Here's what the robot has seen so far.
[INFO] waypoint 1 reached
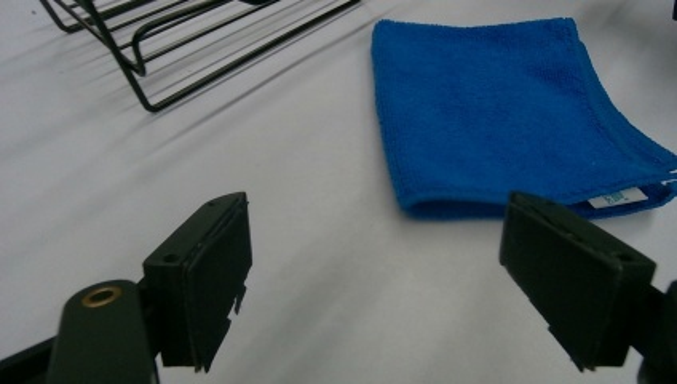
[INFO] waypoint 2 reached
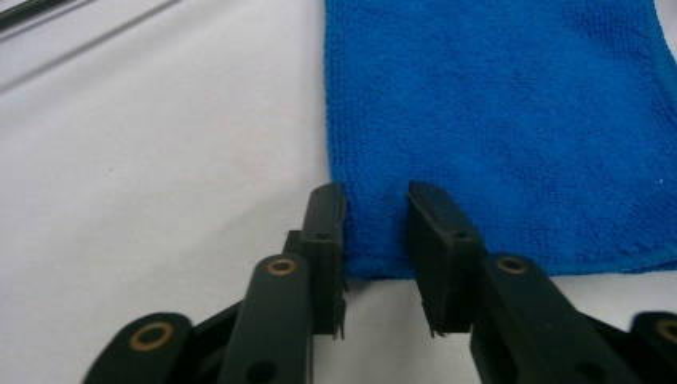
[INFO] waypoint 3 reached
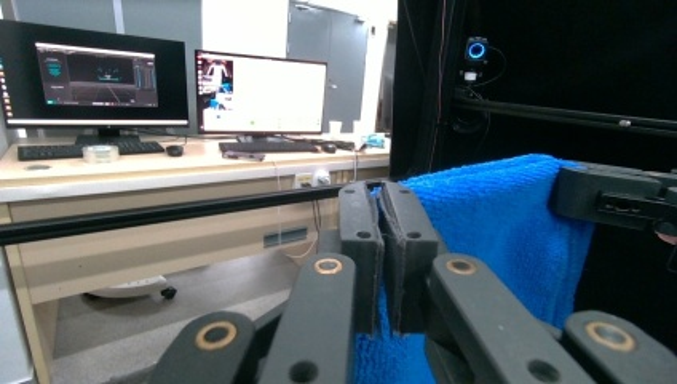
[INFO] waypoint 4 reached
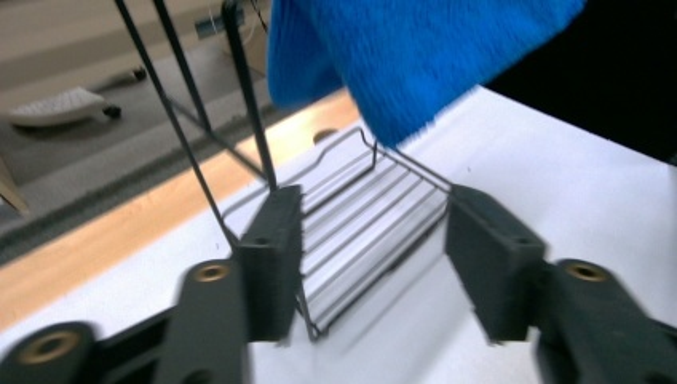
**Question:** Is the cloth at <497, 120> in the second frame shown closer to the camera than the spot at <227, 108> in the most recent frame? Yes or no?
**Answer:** Yes.

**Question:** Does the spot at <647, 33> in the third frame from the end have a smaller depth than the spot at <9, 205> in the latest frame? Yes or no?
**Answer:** Yes.

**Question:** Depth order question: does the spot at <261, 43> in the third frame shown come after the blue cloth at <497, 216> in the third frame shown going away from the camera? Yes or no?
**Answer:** Yes.

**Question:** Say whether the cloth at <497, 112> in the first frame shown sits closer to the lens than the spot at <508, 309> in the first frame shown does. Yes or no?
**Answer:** No.

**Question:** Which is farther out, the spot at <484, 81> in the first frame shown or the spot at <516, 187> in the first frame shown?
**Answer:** spot at <484, 81> in the first frame shown

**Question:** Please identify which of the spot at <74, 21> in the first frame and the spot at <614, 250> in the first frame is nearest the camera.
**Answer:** spot at <614, 250> in the first frame

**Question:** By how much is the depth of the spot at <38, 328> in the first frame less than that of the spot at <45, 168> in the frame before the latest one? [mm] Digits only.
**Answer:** 913

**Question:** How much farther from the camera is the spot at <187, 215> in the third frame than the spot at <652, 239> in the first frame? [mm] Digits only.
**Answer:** 750

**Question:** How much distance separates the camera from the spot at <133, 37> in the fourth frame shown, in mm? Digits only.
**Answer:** 176

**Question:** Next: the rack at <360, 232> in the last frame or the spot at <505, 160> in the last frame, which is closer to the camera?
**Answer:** rack at <360, 232> in the last frame

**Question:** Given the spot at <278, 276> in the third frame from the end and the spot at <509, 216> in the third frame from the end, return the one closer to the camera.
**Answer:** spot at <278, 276> in the third frame from the end

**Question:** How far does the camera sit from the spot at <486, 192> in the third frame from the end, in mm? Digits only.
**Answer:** 104

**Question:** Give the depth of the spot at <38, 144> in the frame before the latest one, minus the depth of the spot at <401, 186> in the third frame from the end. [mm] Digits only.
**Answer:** 1151

